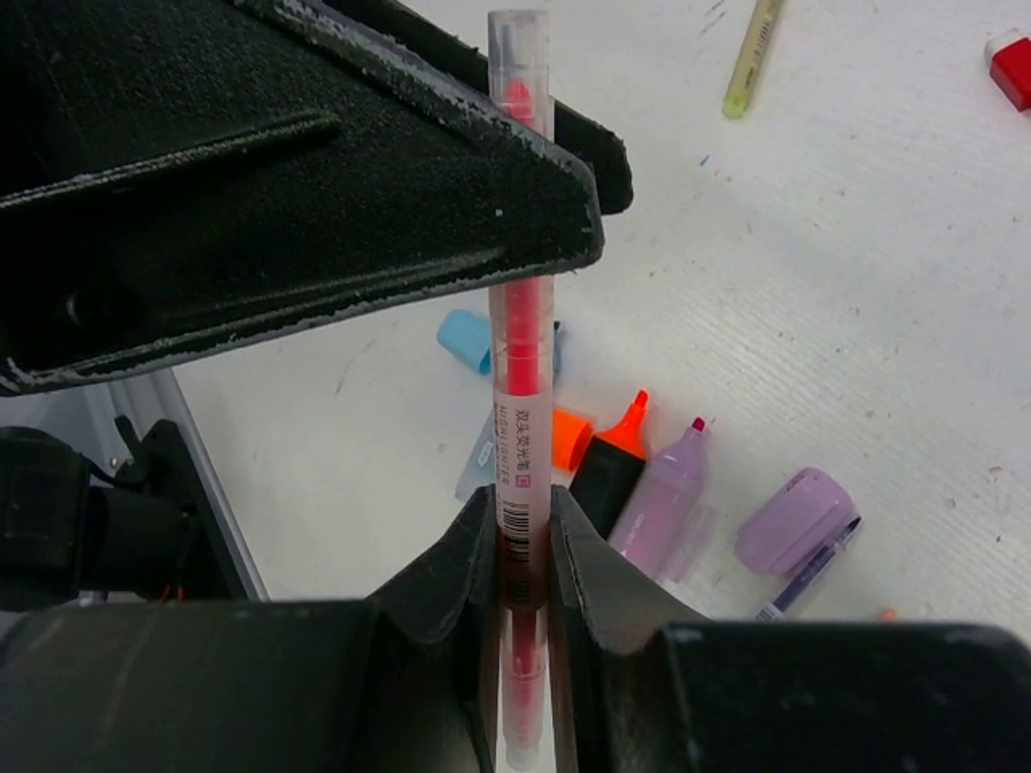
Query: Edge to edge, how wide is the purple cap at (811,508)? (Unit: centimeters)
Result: 2.3 cm.
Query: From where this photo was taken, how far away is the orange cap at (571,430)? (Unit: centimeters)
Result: 29.6 cm.
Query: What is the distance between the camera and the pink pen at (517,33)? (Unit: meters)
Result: 0.083 m.
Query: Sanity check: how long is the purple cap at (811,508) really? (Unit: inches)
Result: 1.8 in.
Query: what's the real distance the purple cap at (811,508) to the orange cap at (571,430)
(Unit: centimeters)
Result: 10.9 cm.
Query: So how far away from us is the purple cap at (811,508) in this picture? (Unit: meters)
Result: 0.232 m.
